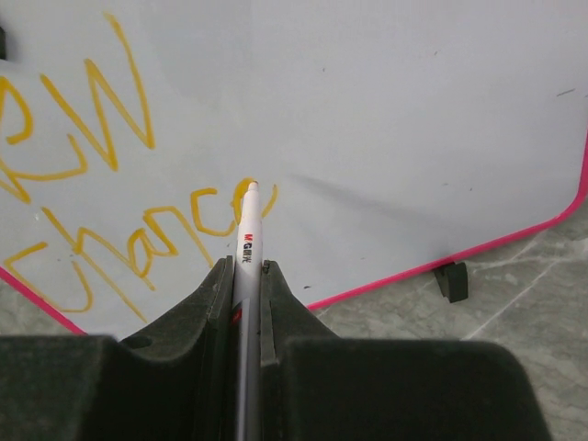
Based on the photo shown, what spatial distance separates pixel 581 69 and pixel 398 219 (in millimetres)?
116

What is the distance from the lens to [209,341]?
0.072 m

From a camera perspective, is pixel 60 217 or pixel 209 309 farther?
pixel 60 217

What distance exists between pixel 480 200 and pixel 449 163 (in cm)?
4.0

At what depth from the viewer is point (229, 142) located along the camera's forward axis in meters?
0.194

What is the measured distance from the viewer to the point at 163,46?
159mm

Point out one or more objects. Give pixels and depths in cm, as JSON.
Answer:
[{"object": "marker", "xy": [246, 225], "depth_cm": 15.3}]

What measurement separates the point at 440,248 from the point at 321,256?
83 mm

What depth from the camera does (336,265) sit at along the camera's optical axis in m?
0.263

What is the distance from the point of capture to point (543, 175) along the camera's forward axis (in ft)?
0.819

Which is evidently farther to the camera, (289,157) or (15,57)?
(289,157)

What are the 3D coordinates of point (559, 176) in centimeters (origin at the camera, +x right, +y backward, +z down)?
(16.0, -25.2, -2.6)

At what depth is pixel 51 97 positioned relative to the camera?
0.162 metres

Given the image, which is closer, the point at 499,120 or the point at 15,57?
the point at 15,57

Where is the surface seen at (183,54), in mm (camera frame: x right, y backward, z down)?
(-47, -163, -70)

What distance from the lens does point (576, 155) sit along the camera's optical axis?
24.2cm

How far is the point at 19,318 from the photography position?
1.145 ft

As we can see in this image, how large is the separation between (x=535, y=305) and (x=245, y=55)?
10.30 inches
